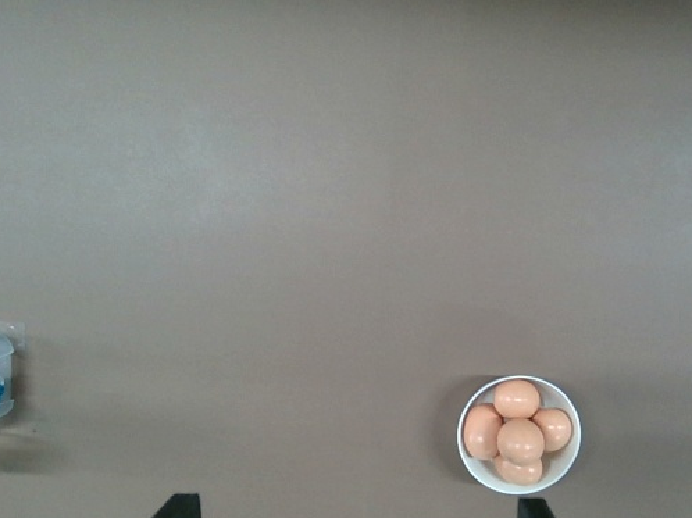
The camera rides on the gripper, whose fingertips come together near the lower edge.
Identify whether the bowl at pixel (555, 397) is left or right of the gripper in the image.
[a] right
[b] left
a

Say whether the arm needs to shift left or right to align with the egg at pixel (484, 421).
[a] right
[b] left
a

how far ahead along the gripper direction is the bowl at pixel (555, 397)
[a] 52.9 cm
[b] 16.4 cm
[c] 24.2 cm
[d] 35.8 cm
d

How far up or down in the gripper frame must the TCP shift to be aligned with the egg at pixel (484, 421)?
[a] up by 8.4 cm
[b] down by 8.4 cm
b

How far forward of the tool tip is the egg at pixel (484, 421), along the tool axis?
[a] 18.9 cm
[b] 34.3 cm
b

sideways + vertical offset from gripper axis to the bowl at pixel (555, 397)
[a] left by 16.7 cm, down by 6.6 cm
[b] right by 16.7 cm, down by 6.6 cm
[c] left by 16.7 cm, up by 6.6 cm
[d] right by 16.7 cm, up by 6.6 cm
b

